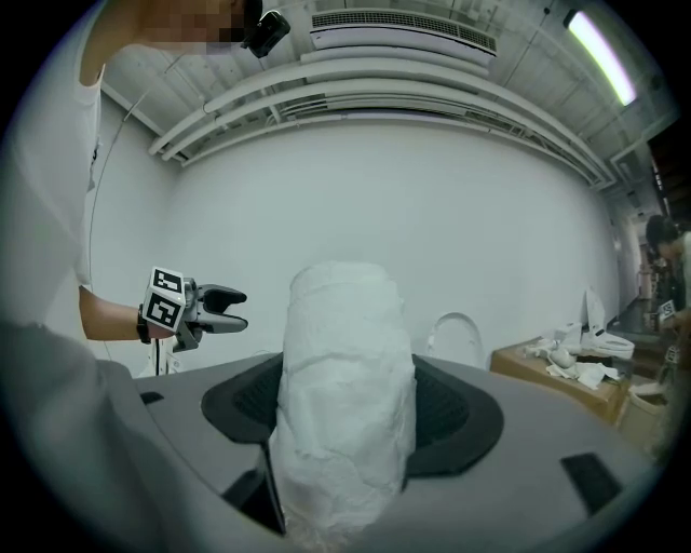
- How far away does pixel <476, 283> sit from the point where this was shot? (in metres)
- ~0.908 meters.
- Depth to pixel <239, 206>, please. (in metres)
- ~1.116 meters.
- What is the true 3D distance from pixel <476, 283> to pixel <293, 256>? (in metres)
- ~1.221 meters.
